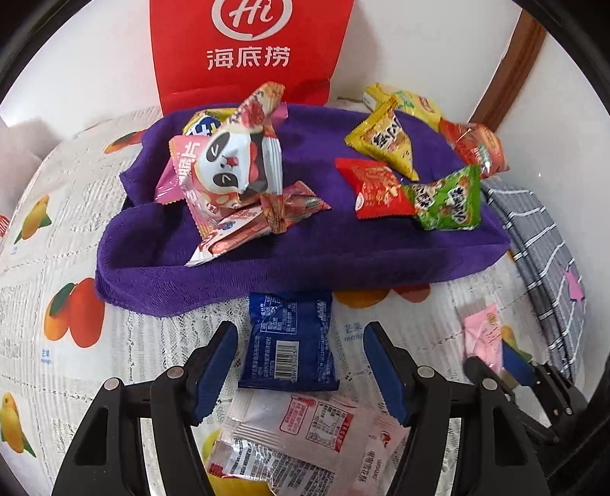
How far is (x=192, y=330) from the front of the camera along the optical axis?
124 mm

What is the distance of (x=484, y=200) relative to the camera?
249 mm

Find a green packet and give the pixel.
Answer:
(447,198)

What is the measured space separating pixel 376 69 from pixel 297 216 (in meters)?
0.384

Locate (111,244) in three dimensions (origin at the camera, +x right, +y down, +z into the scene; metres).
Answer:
(-0.114, -0.004, 0.104)

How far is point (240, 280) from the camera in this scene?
115mm

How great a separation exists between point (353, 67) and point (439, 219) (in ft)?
1.110

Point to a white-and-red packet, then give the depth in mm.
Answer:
(305, 432), 88 mm

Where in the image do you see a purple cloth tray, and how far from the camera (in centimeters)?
(290,263), 12.0 centimeters

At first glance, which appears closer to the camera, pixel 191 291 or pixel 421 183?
pixel 191 291

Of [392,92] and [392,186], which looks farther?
[392,92]

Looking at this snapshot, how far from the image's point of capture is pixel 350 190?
208mm

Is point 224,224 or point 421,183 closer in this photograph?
point 224,224

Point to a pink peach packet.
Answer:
(484, 336)

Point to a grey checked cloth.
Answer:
(535,244)

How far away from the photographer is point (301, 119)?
0.241 metres

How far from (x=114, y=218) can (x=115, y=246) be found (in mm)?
23

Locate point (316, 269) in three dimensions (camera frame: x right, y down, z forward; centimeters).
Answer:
(0.6, 1.1, 12.2)

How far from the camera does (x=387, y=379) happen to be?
0.254ft

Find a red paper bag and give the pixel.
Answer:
(248, 48)

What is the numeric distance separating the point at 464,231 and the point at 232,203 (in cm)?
22.0

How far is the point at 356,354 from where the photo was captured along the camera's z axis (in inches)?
5.24

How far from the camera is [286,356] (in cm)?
11.4
